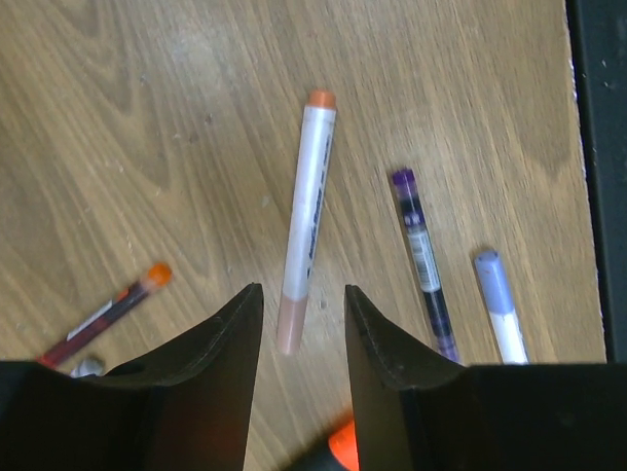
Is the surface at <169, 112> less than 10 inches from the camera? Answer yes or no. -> yes
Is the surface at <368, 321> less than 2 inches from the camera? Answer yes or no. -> no
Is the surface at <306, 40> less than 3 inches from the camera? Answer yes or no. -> no
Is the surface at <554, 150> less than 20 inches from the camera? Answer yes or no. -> yes
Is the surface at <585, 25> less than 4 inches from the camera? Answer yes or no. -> no
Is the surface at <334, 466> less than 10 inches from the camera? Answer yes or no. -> yes
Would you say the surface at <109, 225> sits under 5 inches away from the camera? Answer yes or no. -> no
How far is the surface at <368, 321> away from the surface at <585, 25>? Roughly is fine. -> around 6 inches
